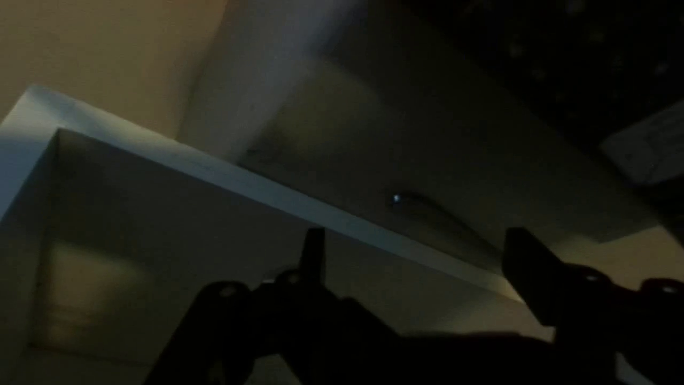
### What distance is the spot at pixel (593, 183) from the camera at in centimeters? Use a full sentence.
The spot at pixel (593, 183) appears at a camera distance of 16.6 centimetres.

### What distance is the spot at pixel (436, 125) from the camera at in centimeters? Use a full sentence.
The spot at pixel (436, 125) appears at a camera distance of 14.2 centimetres.

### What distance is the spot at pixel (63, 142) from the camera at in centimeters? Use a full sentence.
The spot at pixel (63, 142) appears at a camera distance of 14.6 centimetres.

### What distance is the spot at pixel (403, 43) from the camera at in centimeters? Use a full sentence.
The spot at pixel (403, 43) appears at a camera distance of 11.5 centimetres.

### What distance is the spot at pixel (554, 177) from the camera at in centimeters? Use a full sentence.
The spot at pixel (554, 177) appears at a camera distance of 16.4 centimetres.

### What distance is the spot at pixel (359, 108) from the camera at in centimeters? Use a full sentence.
The spot at pixel (359, 108) appears at a camera distance of 13.7 centimetres.

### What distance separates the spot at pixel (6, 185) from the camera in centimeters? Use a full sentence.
Judging by eye, the spot at pixel (6, 185) is 12.8 centimetres from the camera.

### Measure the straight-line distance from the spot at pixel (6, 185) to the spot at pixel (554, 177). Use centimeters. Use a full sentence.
In the real scene, the spot at pixel (6, 185) and the spot at pixel (554, 177) are separated by 20.1 centimetres, point to point.

